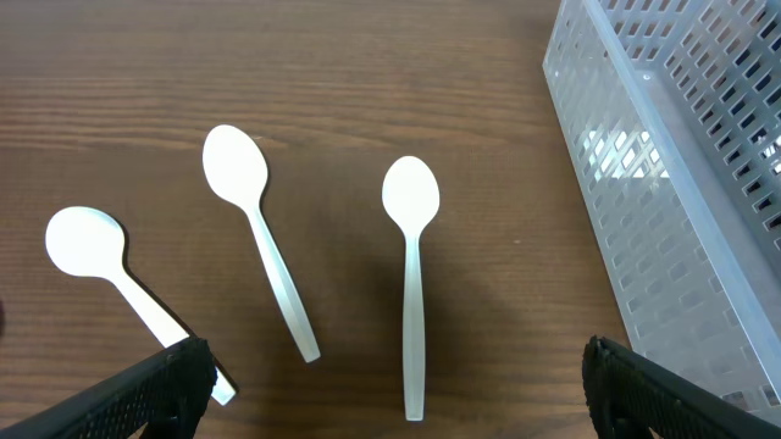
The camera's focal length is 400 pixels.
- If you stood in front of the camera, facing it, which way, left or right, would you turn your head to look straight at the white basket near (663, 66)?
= left
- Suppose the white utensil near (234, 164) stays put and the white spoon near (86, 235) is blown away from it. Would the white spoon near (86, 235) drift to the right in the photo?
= no
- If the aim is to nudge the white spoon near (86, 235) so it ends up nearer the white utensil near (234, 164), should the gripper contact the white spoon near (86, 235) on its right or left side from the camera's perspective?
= left
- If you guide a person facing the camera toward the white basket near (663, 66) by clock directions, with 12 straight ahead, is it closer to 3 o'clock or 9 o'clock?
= 9 o'clock
